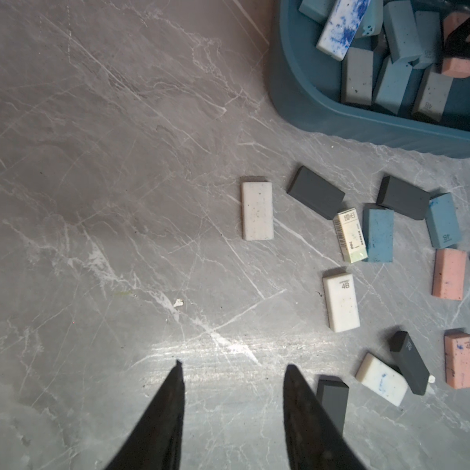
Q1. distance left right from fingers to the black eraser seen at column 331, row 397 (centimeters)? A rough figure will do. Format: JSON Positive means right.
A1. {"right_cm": 8}

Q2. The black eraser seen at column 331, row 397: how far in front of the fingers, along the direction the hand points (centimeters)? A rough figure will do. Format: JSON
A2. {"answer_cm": 8}

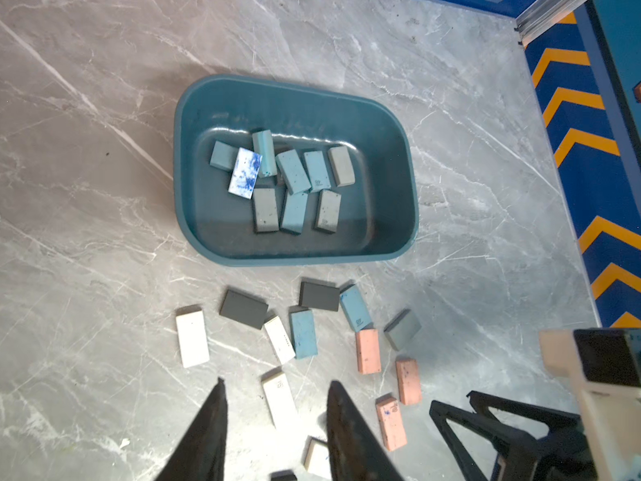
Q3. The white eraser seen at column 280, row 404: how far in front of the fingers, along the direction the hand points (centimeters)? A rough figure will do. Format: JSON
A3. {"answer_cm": 11}

